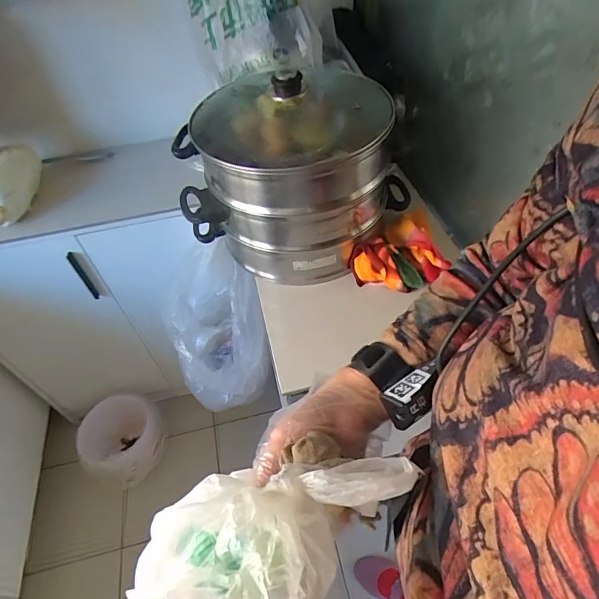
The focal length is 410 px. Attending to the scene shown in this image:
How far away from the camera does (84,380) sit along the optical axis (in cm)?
127.7

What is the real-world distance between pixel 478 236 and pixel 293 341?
0.402 m

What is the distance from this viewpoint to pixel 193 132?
65.1 centimetres

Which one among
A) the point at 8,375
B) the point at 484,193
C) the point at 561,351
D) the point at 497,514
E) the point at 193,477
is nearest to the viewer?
the point at 561,351

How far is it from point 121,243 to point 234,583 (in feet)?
2.831

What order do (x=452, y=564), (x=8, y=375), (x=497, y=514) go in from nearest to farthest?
(x=497, y=514) → (x=452, y=564) → (x=8, y=375)

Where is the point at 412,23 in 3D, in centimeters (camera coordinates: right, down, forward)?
(23.7, -57.8, 86.6)

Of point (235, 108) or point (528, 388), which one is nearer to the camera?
point (528, 388)

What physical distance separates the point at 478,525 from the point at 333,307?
0.553m

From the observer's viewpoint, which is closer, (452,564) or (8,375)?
(452,564)

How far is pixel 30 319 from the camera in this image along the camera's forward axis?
1073mm

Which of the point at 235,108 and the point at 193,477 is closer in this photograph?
the point at 235,108

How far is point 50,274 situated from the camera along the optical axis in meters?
0.983

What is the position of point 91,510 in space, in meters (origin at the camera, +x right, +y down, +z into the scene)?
(-0.628, 0.637, 1.248)

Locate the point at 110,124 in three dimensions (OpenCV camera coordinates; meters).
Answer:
(-0.513, -0.473, 1.118)

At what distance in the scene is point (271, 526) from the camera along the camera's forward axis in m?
0.235

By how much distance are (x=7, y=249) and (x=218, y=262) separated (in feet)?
1.494

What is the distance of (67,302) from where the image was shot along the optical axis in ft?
3.489

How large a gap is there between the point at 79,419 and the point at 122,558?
1.492ft

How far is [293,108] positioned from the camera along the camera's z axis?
63.3cm

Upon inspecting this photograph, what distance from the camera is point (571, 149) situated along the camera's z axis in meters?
0.225

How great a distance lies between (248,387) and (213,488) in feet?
2.238

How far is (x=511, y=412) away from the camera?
0.227 m
